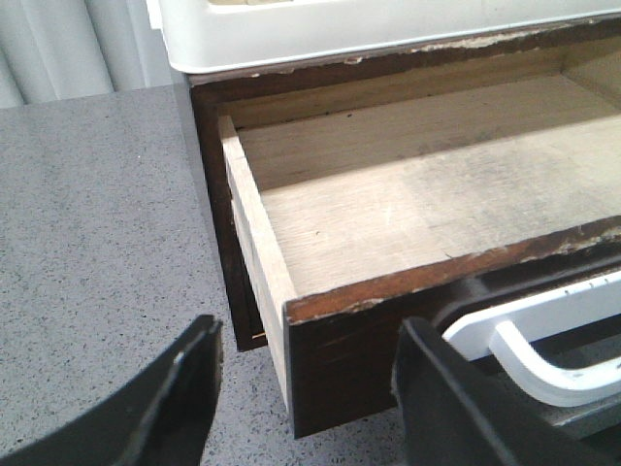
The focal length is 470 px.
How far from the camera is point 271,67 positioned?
23.7cm

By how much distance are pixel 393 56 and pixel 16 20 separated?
1.996ft

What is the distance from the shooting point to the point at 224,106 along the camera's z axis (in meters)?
0.24

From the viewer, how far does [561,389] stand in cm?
15.4

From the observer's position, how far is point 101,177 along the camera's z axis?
54.5cm

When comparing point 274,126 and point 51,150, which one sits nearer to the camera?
point 274,126

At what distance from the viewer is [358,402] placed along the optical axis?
0.19m

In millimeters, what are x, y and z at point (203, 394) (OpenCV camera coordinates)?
(-21, 35, 92)

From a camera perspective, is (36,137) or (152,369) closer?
(152,369)

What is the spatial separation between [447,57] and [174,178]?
1.190 ft

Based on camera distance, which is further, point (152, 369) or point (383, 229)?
point (383, 229)

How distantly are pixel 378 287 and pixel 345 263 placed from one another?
0.367ft

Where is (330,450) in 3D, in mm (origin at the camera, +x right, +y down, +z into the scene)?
(12, 149, 298)

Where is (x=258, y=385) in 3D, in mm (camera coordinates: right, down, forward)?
(-37, 122, 334)

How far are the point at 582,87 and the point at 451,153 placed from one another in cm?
16.5

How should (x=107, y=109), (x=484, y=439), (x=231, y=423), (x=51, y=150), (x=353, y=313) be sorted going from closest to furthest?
(x=484, y=439)
(x=353, y=313)
(x=231, y=423)
(x=51, y=150)
(x=107, y=109)

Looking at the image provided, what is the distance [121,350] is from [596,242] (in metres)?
0.32

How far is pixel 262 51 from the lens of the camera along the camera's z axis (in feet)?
0.77

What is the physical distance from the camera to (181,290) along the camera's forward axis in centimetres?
40.6

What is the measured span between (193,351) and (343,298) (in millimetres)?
71

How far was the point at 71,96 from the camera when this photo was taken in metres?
0.71

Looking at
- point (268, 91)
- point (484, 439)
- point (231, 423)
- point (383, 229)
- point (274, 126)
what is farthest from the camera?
point (274, 126)

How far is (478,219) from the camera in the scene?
0.29 meters
